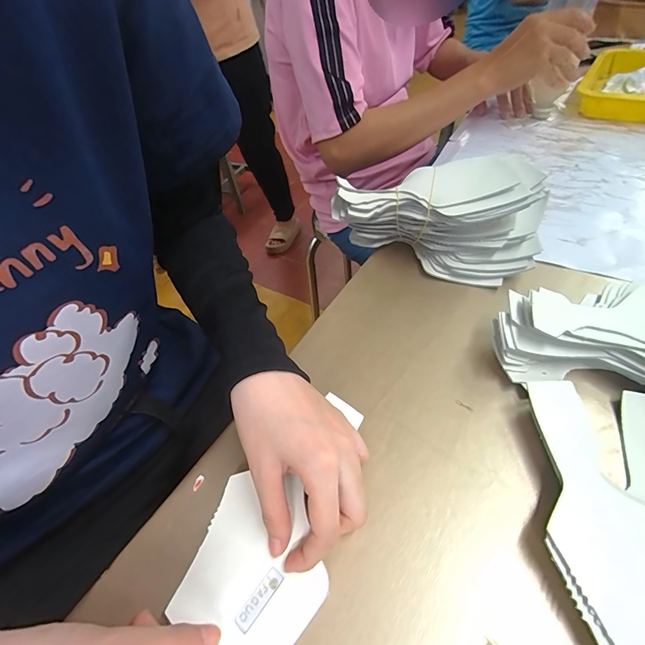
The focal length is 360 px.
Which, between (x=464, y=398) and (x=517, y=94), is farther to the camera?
(x=517, y=94)

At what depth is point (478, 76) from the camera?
1.716 feet

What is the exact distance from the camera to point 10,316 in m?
0.199

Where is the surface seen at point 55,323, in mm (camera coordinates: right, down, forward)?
(-156, 1, 212)

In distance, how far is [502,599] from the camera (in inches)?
8.31

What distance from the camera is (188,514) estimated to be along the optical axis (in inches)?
10.31

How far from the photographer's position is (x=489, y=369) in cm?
31.1

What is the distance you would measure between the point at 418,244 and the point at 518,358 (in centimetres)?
16.8

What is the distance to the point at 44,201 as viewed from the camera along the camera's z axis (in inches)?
7.37

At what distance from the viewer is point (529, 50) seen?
52.5 centimetres

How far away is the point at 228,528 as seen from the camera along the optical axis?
252mm

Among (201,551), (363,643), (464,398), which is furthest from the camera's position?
(464,398)

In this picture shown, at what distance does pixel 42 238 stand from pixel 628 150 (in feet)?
2.128

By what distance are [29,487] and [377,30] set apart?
734 millimetres

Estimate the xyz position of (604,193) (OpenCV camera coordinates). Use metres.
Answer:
(0.340, -0.156, 0.438)

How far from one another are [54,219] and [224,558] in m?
0.230

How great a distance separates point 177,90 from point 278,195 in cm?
128.0

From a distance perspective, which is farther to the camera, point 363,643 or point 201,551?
point 201,551

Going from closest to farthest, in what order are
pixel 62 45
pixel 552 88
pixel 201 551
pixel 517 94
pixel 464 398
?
pixel 62 45 → pixel 201 551 → pixel 464 398 → pixel 552 88 → pixel 517 94

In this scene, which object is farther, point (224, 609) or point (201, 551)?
point (201, 551)

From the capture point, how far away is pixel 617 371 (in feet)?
0.914

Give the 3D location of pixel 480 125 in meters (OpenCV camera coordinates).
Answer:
(0.266, -0.332, 0.613)

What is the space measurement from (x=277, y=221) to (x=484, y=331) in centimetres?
132.2
